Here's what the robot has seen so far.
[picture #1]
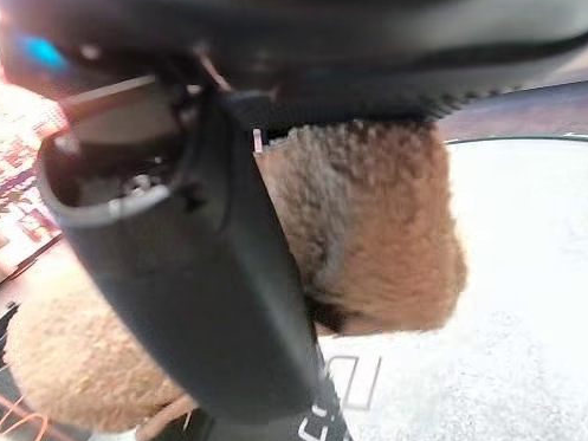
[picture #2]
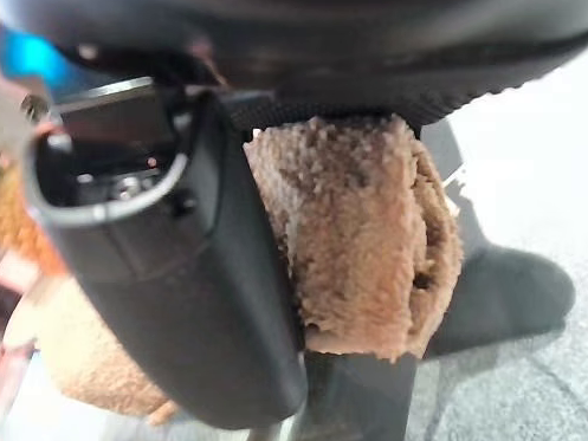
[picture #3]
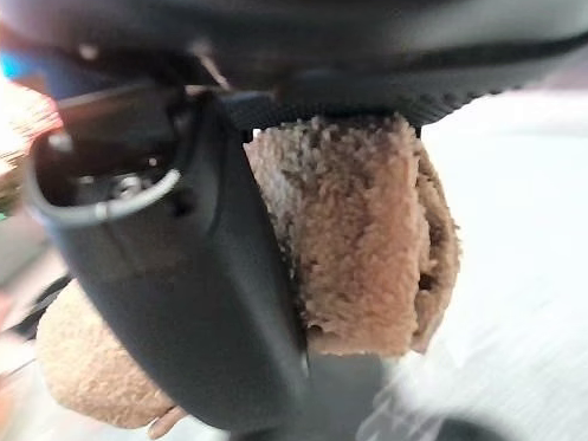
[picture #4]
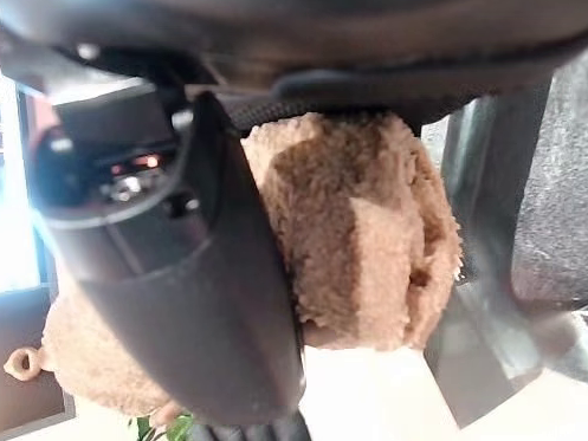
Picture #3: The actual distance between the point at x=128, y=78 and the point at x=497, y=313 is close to 18.6 cm.
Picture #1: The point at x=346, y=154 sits 7.3 cm from the camera.
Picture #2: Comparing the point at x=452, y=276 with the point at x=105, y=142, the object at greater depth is the point at x=452, y=276.
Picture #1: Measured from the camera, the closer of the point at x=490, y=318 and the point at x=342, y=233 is the point at x=342, y=233.
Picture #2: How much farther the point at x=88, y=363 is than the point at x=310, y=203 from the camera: 7.8 cm.
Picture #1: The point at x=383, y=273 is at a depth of 8.5 cm.
